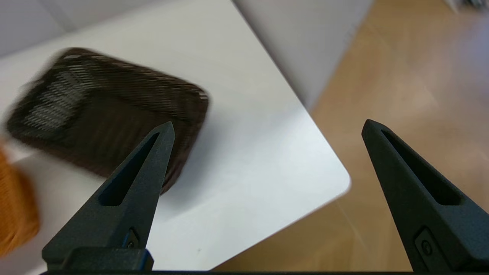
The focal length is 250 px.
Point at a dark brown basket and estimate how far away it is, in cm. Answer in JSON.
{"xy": [99, 100], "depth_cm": 49.4}
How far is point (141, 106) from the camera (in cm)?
49.5
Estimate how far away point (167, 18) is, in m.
0.605
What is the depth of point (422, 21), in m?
1.529
